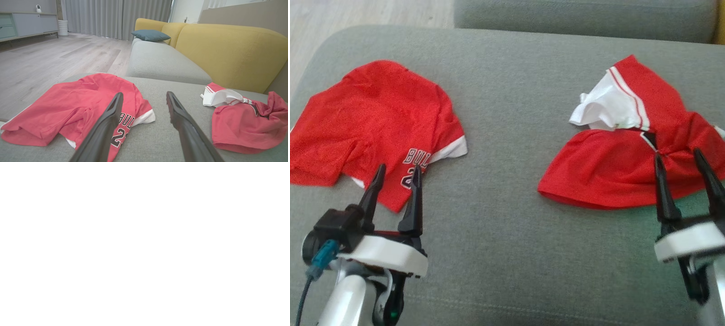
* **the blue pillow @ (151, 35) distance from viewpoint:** 1.6 metres
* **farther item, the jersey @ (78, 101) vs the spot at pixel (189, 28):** The spot at pixel (189, 28)
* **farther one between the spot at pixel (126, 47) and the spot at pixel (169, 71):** The spot at pixel (126, 47)
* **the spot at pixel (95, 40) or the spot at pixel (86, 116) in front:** The spot at pixel (86, 116)
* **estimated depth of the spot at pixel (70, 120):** 0.2 metres
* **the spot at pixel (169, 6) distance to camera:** 3.1 metres
